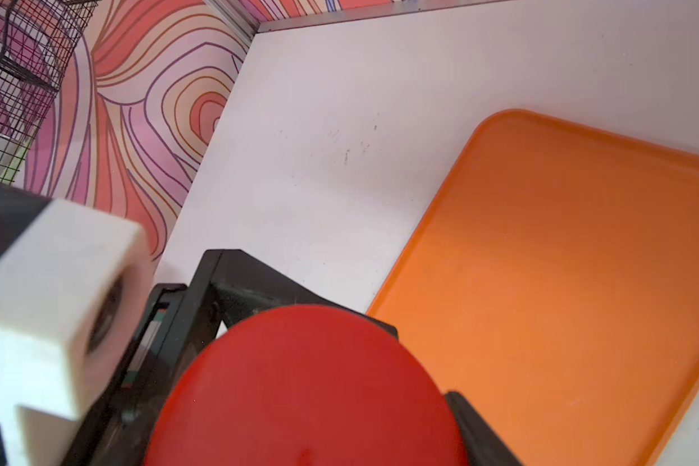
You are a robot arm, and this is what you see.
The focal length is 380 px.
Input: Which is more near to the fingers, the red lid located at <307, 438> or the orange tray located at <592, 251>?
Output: The red lid.
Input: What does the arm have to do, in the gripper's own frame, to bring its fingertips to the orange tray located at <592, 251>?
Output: Right: 23.3 cm, down: 8.8 cm and forward: 20.3 cm.
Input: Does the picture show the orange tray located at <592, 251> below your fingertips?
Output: No.
